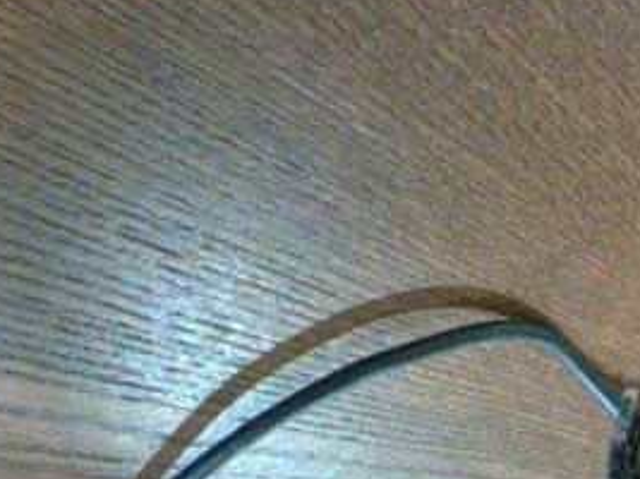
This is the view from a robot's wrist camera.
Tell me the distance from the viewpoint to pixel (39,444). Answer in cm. 12.8 centimetres
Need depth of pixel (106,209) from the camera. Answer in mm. 110 millimetres
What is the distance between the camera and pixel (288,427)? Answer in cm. 15.7 centimetres
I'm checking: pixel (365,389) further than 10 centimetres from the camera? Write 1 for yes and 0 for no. 1
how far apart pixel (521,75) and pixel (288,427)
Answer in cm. 8.1 centimetres
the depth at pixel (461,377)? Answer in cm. 17.8 centimetres
